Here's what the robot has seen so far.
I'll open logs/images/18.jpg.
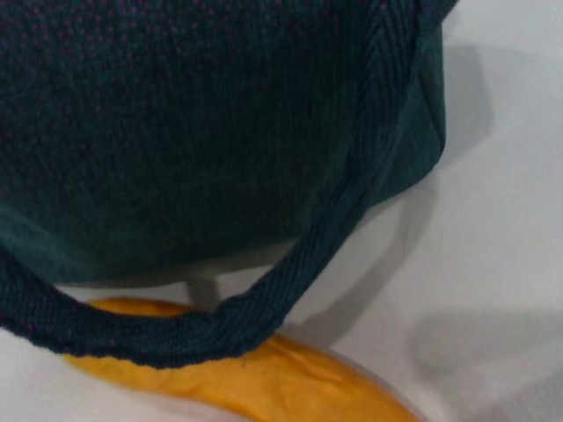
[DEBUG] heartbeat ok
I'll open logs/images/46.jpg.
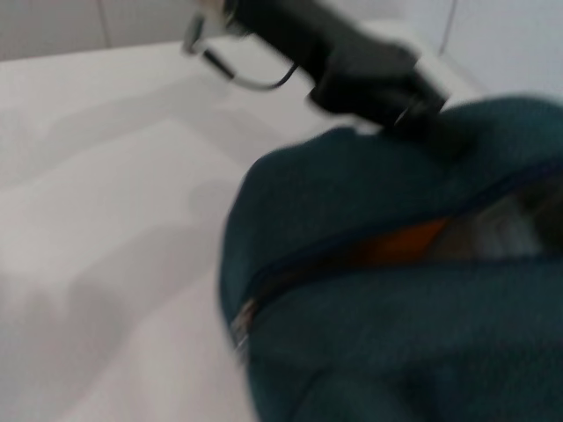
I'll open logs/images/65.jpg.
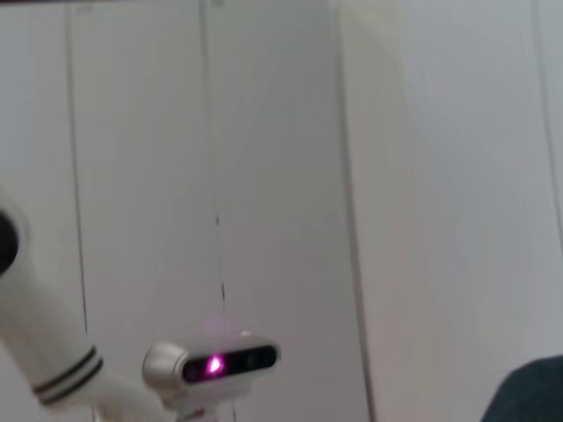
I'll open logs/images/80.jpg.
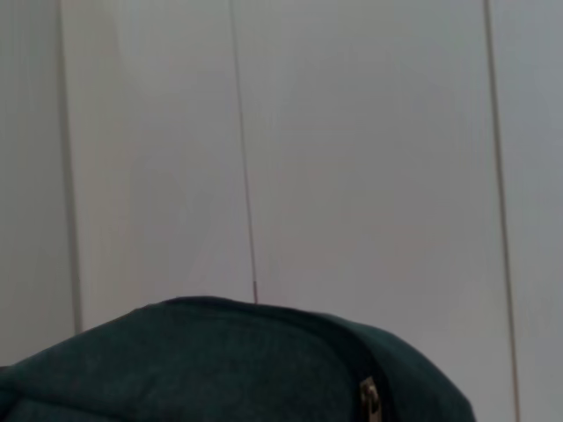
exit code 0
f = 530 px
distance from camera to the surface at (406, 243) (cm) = 50.7
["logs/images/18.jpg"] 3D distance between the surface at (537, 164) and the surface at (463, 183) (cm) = 3.4
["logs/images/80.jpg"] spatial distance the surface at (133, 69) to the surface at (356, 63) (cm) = 59.2
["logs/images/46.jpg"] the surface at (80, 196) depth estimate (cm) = 51.8
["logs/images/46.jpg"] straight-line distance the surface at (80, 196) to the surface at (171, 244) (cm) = 10.8
